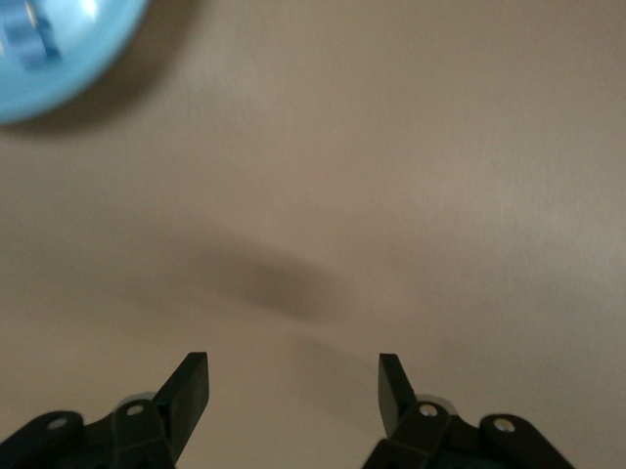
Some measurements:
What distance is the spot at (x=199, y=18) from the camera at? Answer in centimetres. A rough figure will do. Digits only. 18
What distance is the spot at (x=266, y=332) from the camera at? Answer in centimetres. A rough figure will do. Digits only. 22
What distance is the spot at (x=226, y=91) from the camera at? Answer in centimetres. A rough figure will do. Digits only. 19
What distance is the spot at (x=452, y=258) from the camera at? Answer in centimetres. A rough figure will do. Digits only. 20
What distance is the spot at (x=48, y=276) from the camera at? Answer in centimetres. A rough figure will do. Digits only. 21
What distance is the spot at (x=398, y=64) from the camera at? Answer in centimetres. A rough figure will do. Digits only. 18
